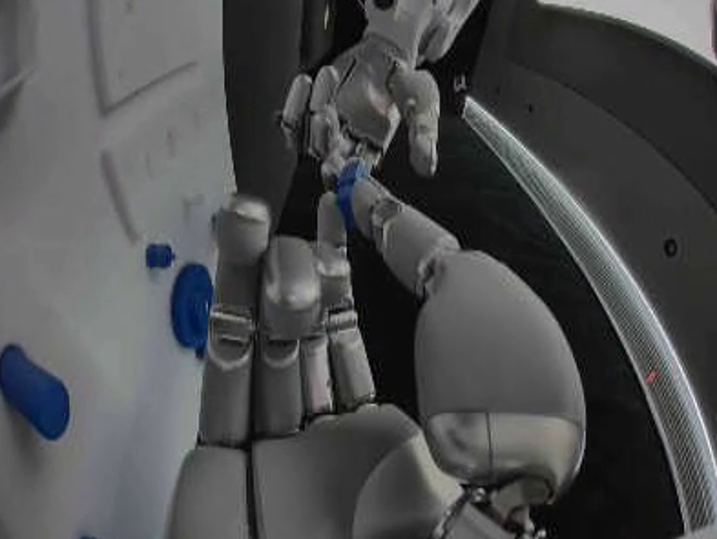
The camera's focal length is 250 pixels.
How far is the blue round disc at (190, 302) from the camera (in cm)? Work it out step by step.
True size ≈ 6.0 cm
Edges: (184, 348), (196, 263)
Size in the image = √((196 - 184)² + (348 - 263)²) = 86 px
Distance from the camera = focal length × true size / size in the image = 250 × 6.0 / 86 = 17.4 cm
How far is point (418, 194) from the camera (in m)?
1.394
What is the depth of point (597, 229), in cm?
117.9
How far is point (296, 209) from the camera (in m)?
1.140
